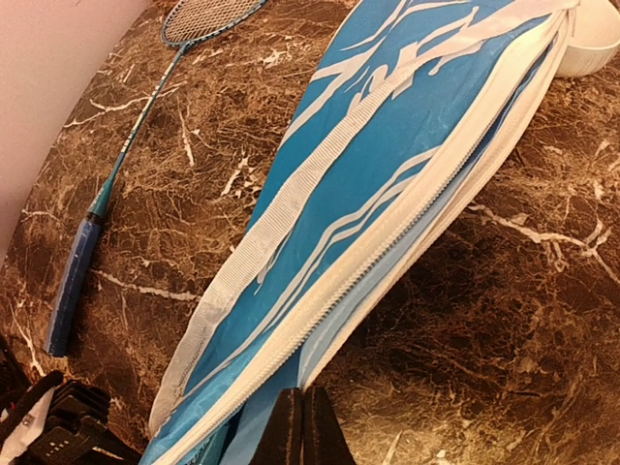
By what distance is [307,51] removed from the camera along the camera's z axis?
304 mm

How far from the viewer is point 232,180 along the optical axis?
0.911 ft

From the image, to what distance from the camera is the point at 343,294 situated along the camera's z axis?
3.62 inches

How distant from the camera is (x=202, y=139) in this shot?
30.8 cm

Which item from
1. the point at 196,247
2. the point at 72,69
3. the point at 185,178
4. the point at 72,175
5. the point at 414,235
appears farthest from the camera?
the point at 72,69

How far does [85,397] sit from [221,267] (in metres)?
0.141

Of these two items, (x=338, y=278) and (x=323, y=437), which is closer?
(x=323, y=437)

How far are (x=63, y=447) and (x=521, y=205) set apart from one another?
299 millimetres

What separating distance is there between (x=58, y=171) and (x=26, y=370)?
29.1 centimetres

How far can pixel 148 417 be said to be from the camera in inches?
9.14

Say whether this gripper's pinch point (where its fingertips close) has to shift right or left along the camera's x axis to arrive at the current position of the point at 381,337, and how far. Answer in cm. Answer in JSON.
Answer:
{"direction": "right", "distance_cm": 5.0}

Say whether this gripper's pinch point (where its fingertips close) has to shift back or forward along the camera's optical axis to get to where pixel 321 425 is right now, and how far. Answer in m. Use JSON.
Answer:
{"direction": "back", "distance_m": 0.023}

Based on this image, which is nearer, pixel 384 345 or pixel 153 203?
pixel 384 345

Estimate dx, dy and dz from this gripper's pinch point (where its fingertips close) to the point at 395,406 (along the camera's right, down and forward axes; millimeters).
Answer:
(58, 56, 88)

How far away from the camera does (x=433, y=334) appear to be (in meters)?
0.189

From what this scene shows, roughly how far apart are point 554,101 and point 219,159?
0.300 meters

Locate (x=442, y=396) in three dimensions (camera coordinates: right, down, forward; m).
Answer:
(0.086, 0.100, 0.174)

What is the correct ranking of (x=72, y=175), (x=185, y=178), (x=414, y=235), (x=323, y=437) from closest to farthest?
(x=323, y=437), (x=414, y=235), (x=185, y=178), (x=72, y=175)

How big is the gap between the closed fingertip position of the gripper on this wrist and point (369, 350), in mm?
116

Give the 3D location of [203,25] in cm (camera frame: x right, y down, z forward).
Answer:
(-13.8, -29.4, 39.4)

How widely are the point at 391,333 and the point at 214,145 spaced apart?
0.741 ft

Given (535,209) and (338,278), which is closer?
(338,278)

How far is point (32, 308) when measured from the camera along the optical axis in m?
0.333

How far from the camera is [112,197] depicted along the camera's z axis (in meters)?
0.332

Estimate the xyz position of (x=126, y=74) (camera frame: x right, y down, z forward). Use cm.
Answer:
(-27.1, -24.6, 42.5)

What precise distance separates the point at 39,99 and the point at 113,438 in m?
0.559

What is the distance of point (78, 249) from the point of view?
29.5 centimetres
